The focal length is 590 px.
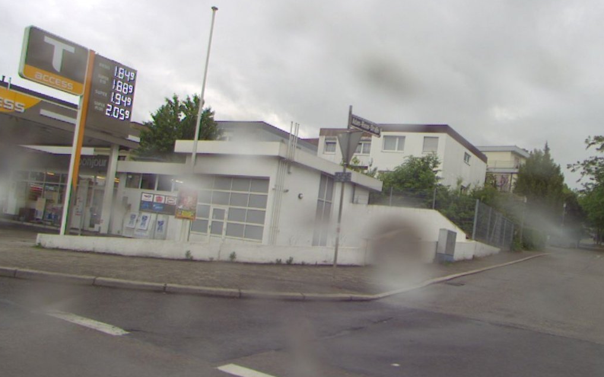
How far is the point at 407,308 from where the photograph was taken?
10599 millimetres

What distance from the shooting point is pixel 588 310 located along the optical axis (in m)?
12.0

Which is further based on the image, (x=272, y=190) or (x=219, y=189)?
(x=219, y=189)

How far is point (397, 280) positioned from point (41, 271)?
26.6ft

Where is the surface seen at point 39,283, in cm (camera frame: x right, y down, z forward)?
(-403, 142, 929)

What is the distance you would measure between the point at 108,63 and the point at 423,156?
31.3 meters

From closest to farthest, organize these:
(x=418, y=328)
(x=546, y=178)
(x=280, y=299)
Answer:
(x=418, y=328)
(x=280, y=299)
(x=546, y=178)

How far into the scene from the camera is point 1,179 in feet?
110

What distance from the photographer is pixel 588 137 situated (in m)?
60.2

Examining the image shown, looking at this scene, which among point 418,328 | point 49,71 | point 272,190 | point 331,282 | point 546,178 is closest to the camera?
point 418,328

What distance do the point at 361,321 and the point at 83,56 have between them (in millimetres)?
10897

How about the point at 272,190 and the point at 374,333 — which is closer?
the point at 374,333

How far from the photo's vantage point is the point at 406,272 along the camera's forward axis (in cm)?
1602

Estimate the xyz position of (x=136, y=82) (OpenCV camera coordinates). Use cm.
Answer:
(-461, -285, 1709)

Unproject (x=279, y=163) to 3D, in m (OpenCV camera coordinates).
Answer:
(-0.86, -0.93, 23.13)

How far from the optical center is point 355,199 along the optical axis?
28.0 meters

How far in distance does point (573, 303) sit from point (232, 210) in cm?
1474

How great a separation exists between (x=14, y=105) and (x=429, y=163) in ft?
75.0

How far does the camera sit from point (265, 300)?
9717mm

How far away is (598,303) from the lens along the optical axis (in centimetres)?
1349

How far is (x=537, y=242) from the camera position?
37262mm

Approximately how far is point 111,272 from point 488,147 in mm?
71224

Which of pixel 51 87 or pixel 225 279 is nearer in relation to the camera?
pixel 225 279
